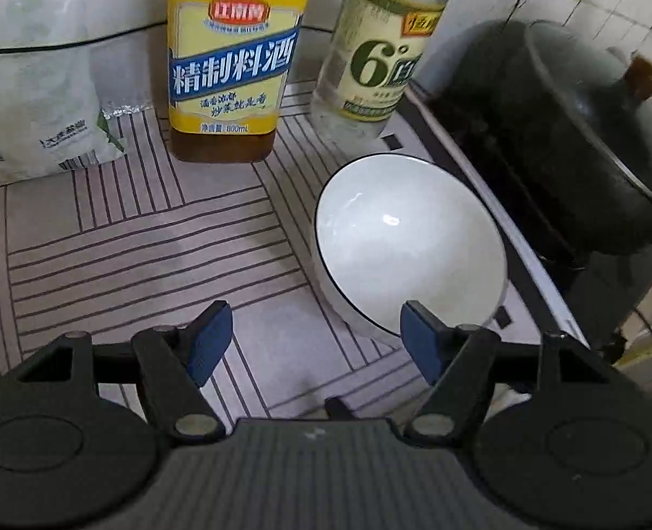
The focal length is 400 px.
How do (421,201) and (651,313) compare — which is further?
(651,313)

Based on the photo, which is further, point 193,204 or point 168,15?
point 193,204

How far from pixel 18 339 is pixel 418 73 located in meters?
0.457

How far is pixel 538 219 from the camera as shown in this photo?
0.357 meters

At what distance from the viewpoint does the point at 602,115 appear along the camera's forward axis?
335 millimetres

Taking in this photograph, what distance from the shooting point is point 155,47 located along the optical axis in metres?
0.230

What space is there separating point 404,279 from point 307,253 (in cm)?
6.7

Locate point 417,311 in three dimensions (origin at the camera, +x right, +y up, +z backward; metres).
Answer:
(0.030, -0.015, -0.129)

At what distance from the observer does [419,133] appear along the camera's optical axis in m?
0.349

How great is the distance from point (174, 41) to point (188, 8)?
23mm

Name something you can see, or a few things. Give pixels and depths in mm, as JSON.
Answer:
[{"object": "plastic bag", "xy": [26, 96], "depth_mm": 157}, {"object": "lidded black pot", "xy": [577, 140], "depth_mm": 282}, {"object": "white bowl", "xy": [409, 248], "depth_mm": 270}, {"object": "vinegar bottle", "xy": [383, 42], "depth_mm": 227}, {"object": "yellow-labelled bottle", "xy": [234, 59], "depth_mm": 192}]

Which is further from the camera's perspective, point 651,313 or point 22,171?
point 651,313

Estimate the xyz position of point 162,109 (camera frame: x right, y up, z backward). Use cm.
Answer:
(-12.6, 11.8, -27.8)

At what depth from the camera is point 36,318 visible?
0.192 m

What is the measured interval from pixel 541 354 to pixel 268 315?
0.177 meters

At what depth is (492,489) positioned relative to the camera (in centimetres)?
4.8

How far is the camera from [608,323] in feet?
1.253

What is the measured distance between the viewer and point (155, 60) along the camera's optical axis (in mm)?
240
